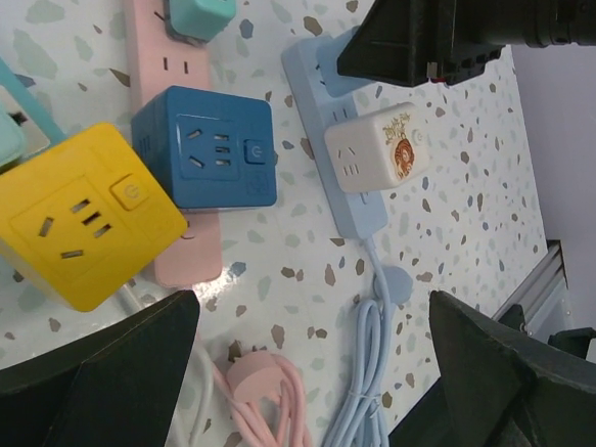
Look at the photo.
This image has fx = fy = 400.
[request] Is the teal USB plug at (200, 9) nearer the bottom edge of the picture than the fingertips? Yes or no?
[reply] no
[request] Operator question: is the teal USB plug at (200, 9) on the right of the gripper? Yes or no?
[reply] no
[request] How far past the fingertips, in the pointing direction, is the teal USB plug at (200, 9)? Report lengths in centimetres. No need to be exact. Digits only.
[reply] 15
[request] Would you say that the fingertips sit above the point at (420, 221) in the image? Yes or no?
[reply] no
